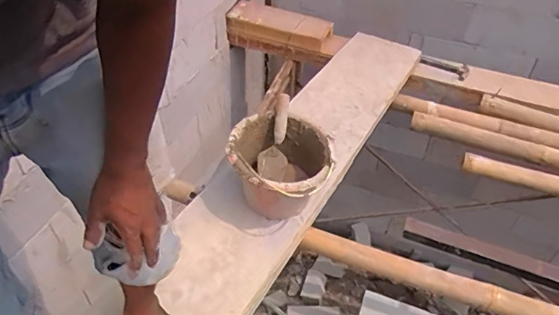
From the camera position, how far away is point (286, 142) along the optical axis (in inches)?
55.55

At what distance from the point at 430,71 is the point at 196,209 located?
1417mm

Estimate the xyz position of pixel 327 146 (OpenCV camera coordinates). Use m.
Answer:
(0.131, -0.030, 1.248)

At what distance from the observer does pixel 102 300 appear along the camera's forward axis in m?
1.82

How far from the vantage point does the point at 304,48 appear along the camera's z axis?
89.78 inches

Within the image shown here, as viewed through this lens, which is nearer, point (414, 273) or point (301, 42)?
point (414, 273)

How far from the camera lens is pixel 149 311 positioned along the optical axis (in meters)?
0.98

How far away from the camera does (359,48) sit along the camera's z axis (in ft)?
7.01

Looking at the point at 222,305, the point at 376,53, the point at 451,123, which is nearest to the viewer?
the point at 222,305

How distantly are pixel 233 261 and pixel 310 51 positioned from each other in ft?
4.46

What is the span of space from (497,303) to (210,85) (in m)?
1.68

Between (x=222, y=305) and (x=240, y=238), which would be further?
(x=240, y=238)

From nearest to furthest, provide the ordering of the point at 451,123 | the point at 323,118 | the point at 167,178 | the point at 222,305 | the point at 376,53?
1. the point at 167,178
2. the point at 222,305
3. the point at 323,118
4. the point at 451,123
5. the point at 376,53

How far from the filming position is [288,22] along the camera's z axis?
2674 millimetres

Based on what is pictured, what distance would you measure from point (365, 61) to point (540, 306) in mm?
1210

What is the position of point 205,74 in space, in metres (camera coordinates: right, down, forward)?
(-0.379, -0.427, 2.347)

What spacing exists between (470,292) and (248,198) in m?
0.69

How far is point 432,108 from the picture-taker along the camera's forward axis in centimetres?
195.7

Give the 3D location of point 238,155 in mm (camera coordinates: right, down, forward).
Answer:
(-106, -5, 1192)

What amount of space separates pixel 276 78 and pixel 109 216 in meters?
1.75

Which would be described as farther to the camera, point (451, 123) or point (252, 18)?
point (252, 18)

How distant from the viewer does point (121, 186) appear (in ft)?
1.82

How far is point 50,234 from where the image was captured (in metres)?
1.48
